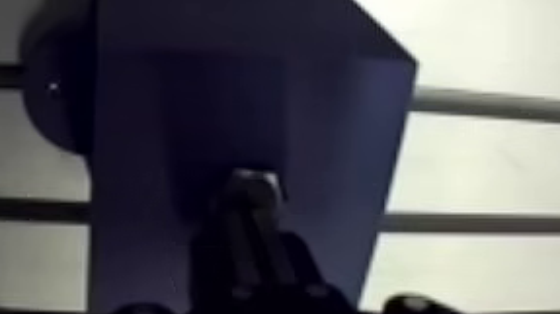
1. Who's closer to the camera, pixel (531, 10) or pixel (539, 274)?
pixel (531, 10)
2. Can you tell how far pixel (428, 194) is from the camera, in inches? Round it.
11
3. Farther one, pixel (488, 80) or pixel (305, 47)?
pixel (488, 80)
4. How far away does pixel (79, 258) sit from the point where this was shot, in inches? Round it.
10
